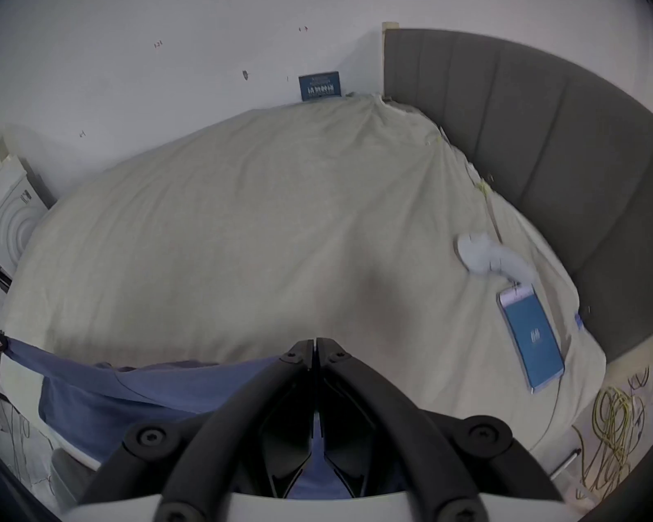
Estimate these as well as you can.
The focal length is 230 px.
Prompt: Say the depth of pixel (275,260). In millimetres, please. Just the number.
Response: 346

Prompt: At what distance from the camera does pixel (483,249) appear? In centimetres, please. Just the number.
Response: 28.4

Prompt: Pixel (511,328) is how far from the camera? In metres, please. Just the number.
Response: 0.238

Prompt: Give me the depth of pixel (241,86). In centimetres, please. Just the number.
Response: 75.7

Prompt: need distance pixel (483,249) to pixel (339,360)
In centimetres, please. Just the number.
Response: 29.8

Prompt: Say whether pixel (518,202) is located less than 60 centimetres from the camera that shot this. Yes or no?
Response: Yes.

